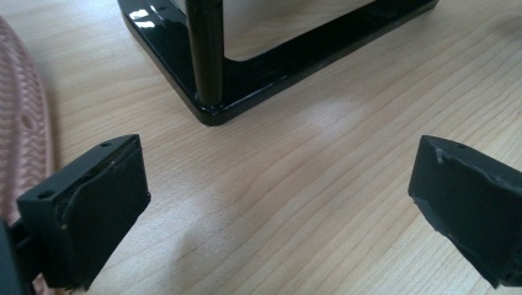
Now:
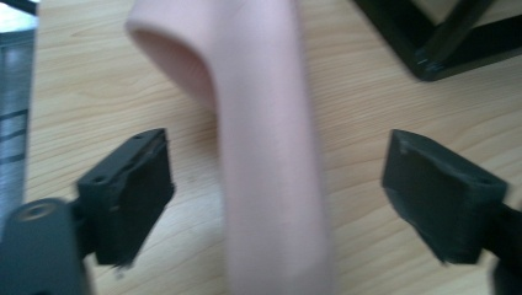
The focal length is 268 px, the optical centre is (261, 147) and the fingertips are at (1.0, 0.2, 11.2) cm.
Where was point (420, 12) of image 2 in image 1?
[189, 51]
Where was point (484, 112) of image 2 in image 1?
[279, 148]
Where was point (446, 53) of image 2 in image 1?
[217, 95]
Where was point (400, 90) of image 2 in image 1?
[185, 143]
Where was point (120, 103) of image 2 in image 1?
out of view
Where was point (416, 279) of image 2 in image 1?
out of view
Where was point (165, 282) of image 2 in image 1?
out of view
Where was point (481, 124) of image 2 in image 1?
[276, 164]
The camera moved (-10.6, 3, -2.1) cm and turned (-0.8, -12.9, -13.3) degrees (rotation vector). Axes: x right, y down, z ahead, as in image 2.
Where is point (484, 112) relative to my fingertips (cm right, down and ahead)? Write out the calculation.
Same point in image 1: (279, 148)
Lens distortion: small
Without the rotation = (279, 148) rotated by (0.8, 12.9, 13.3) degrees = (341, 156)
Parallax in x = 341 - 484 = -143 px
Pixels from centre = 341 - 261 = 80 px
Depth = (focal length * move right - pixels from centre * move ahead) / parallax = (268 * (-10.6) - 80 * (-2.1)) / (-143) = (-2840.8 - (-168)) / (-143) = -2672.8 / (-143) = 18.7 cm
Right of the camera ~ 15.8 cm
Down from the camera ~ -2.5 cm
Offset = (right, down, depth) - fingertips = (15.8, -2.5, 18.7) - (1.0, 0.2, 11.2) = (14.8, -2.7, 7.5) cm
If I closed now, would that point be between the fingertips? no
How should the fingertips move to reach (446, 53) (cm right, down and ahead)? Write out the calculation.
Same point in image 1: (217, 95)
Lens distortion: small
Without the rotation = (217, 95) rotated by (0.8, 12.9, 13.3) degrees = (291, 90)
Parallax in x = 291 - 446 = -155 px
Pixels from centre = 291 - 261 = 30 px
Depth = (focal length * move right - pixels from centre * move ahead) / parallax = (268 * (-10.6) - 30 * (-2.1)) / (-155) = (-2840.8 - (-63)) / (-155) = -2777.8 / (-155) = 17.9 cm
Right of the camera ~ 12.5 cm
Down from the camera ~ -6.4 cm
Offset = (right, down, depth) - fingertips = (12.5, -6.4, 17.9) - (1.0, 0.2, 11.2) = (11.5, -6.6, 6.7) cm
If I closed now, would that point be between the fingertips? no
